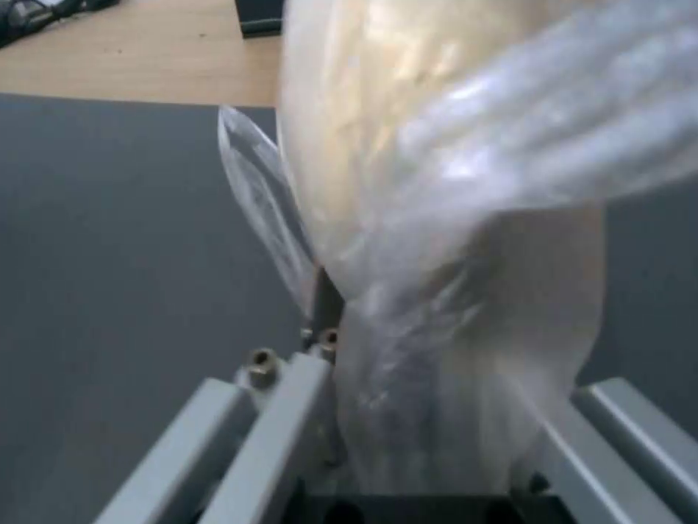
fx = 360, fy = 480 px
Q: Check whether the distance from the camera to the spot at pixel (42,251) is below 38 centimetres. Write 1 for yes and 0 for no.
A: 1
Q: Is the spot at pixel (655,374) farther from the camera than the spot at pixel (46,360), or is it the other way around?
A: The spot at pixel (46,360) is further.
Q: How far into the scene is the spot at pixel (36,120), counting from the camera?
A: Its depth is about 23.9 centimetres.
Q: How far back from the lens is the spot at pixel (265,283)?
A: Roughly 13.5 centimetres.
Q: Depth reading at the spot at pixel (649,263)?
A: It's 12.4 centimetres away.
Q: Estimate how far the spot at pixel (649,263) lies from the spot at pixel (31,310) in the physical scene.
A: Looks like 23.1 centimetres.
